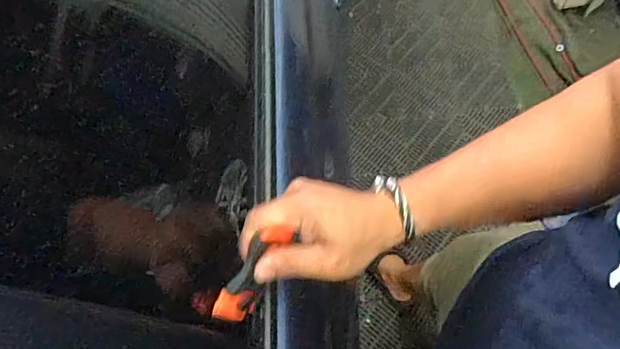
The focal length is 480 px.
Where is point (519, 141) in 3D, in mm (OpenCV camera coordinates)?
(190, -30, 438)

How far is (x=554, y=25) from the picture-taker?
179.7 centimetres

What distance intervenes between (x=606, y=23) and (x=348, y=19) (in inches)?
37.99

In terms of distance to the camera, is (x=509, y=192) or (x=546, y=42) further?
(x=546, y=42)

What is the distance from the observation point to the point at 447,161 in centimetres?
44.2

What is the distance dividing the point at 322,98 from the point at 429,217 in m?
1.263

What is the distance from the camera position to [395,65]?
1742 millimetres

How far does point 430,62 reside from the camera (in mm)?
1756

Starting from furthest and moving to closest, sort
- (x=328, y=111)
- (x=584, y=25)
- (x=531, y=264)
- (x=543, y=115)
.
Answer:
(x=584, y=25), (x=328, y=111), (x=543, y=115), (x=531, y=264)

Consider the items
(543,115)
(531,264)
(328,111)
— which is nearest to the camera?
(531,264)

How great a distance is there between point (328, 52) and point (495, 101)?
0.610m

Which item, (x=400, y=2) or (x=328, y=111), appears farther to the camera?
(x=400, y=2)

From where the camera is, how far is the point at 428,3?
1.862 meters

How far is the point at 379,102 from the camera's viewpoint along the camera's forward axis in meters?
1.687

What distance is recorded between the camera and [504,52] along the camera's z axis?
1.762 m

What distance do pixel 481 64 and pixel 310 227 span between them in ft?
5.083

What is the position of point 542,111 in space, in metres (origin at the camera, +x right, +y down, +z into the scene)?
(0.213, -0.057, 0.441)

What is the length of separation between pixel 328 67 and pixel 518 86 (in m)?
0.668

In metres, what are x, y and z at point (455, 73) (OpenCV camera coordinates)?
(0.519, -0.359, 1.729)

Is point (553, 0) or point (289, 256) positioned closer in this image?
point (289, 256)

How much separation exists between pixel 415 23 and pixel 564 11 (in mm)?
548

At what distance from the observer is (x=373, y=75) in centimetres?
171.9

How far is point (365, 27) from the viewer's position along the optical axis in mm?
1789
